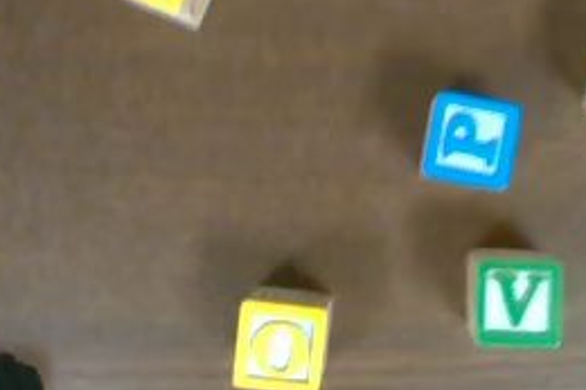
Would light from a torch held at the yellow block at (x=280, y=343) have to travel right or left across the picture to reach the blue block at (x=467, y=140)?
right
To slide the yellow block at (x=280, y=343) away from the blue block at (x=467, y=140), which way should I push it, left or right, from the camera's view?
left
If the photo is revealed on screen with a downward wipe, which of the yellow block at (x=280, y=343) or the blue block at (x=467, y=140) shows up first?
the blue block
